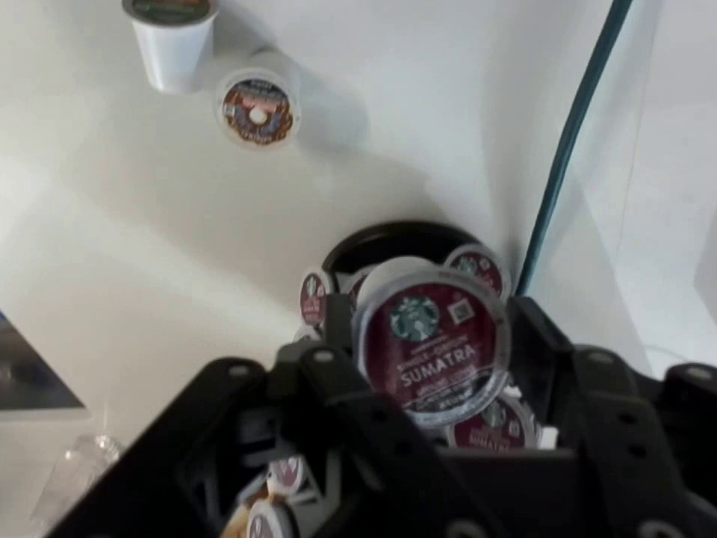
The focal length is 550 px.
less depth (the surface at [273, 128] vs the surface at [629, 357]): surface at [273, 128]
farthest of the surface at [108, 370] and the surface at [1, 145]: surface at [108, 370]
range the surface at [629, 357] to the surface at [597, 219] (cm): 17
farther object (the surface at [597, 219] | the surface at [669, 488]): surface at [597, 219]
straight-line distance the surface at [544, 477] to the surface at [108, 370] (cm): 58
